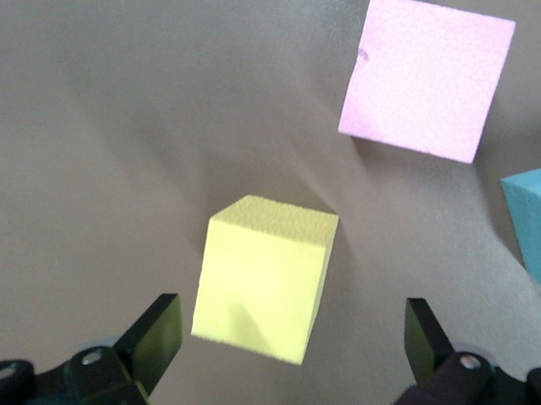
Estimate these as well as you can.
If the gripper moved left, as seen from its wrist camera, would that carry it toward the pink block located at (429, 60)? No
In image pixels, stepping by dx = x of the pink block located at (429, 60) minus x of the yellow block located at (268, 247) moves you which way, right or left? Right
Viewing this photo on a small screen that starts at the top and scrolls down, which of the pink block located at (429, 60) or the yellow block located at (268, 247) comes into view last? The yellow block
